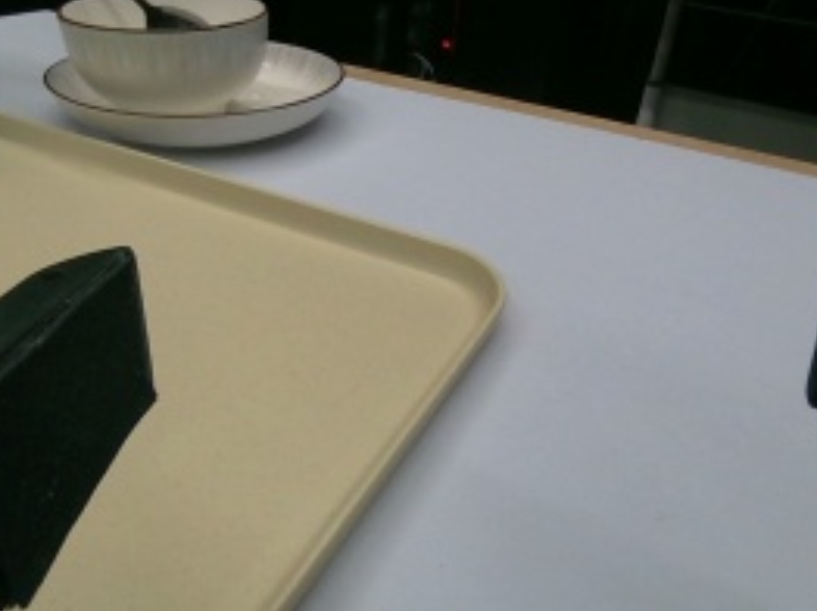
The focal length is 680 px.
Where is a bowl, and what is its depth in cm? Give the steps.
Pixel: (157, 70)
Endpoints: (67, 51), (263, 51)
Size in the image = 263 - 67 = 196 px
Actual size ≈ 10.2 cm
Distance from the camera = focal length × actual size / size in the image = 680 × 10.2 / 196 = 35.4 cm
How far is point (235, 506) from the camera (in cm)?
17.5
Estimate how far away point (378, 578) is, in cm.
16.2
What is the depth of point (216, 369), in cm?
22.1
